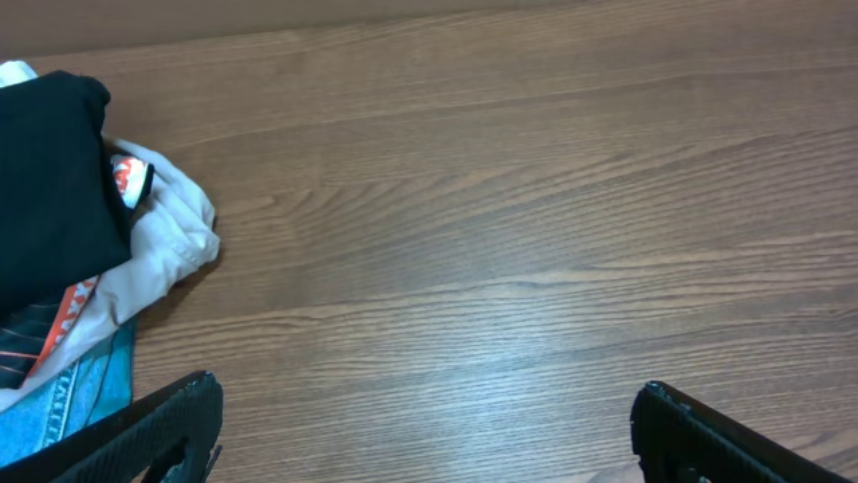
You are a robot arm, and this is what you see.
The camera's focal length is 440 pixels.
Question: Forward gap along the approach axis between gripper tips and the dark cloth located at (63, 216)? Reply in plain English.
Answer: For the fingertips to be even with the dark cloth located at (63, 216), the arm must advance 17.2 cm.

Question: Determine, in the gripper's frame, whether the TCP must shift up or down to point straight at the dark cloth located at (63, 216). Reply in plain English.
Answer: In the gripper frame, the vertical direction toward the dark cloth located at (63, 216) is down.

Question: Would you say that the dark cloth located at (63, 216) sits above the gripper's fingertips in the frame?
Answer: Yes.

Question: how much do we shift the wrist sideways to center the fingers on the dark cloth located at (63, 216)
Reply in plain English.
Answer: The lateral shift required before the jaws line up with the dark cloth located at (63, 216) is 22.4 cm to the left.

